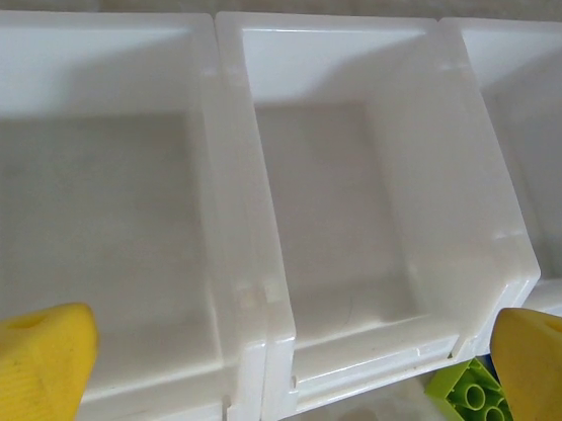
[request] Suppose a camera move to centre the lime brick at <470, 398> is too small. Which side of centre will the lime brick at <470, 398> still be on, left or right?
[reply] right
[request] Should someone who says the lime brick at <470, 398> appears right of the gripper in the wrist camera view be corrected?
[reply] no
